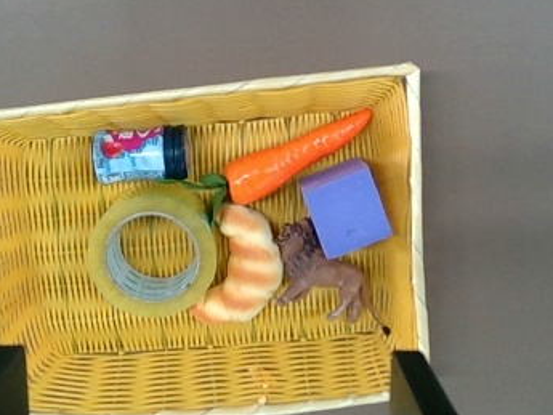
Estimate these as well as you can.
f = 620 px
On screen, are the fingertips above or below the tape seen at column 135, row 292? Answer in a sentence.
The fingertips appear below the tape seen at column 135, row 292 in the image.
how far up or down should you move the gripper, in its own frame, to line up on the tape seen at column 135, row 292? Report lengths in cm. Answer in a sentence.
The TCP, moving up or down in the gripper's own frame to center on the tape seen at column 135, row 292, needs to go 12.1 cm down.
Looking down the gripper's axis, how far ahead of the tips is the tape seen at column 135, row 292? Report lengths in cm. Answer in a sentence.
The remaining forward travel before the fingers are even with the tape seen at column 135, row 292 is 37.6 cm.
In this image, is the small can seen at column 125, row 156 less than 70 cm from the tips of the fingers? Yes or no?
yes
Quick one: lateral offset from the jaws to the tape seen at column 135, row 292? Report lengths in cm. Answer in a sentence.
For the fingers to line up with the tape seen at column 135, row 292, the hand should shift 9.2 cm left.
